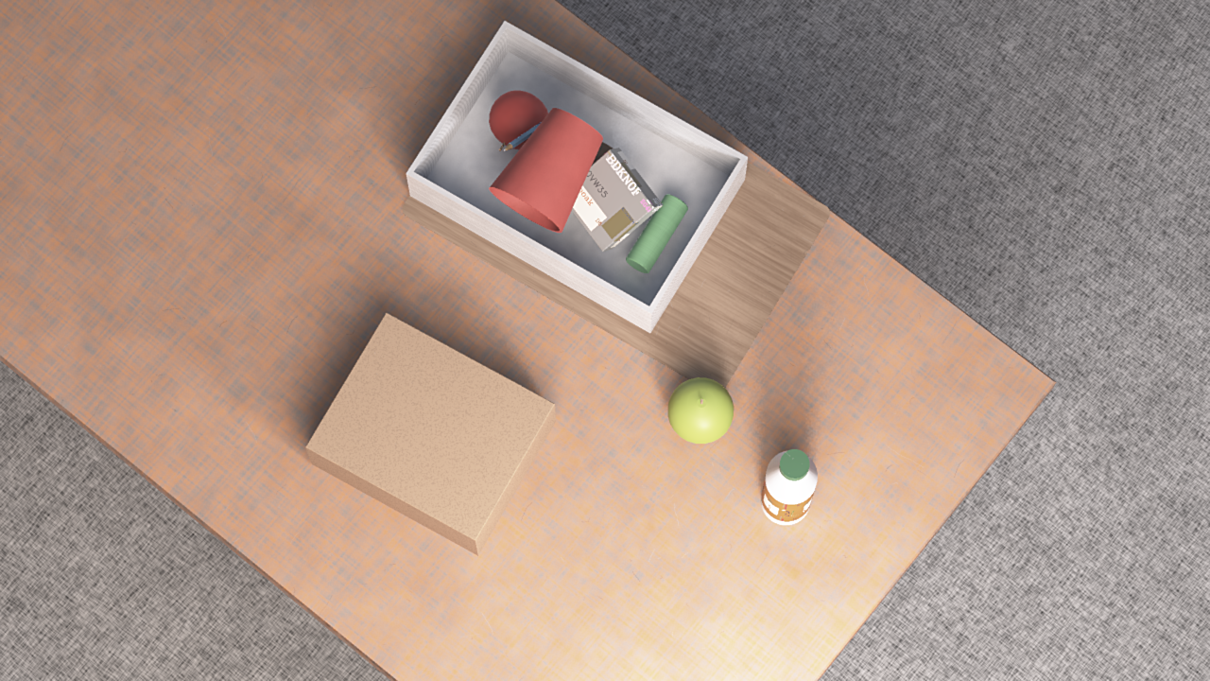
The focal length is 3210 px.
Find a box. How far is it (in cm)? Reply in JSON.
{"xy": [431, 433], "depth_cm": 330.8}
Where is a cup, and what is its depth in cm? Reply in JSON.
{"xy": [549, 170], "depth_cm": 332.2}
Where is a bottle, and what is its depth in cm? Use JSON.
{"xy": [788, 487], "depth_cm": 323.3}
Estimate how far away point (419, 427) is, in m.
3.310
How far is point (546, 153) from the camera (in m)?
3.327
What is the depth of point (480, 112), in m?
3.480
